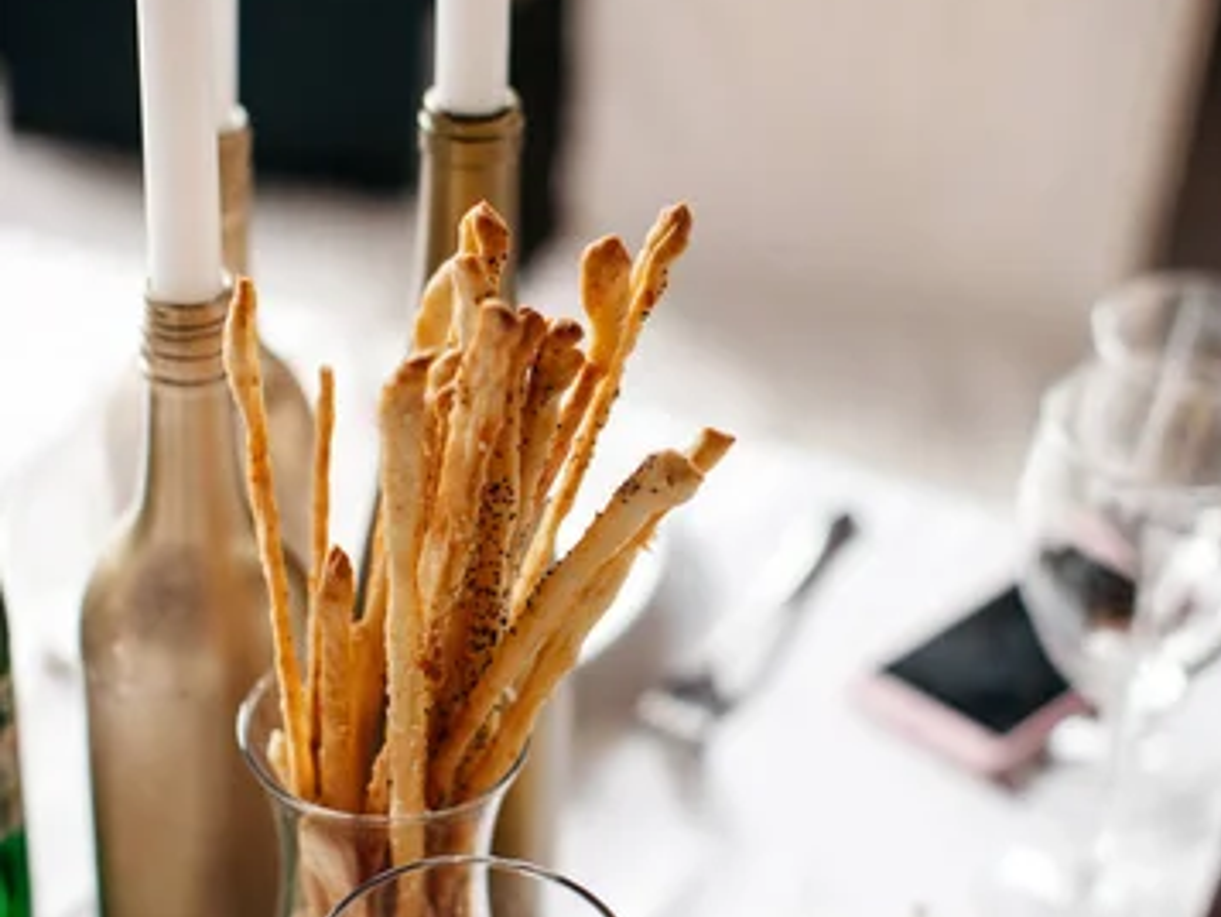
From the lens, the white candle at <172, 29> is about 1.1 m away.
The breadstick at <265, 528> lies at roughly 1.1 m from the camera.
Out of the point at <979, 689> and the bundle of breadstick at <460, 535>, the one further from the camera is the point at <979, 689>.
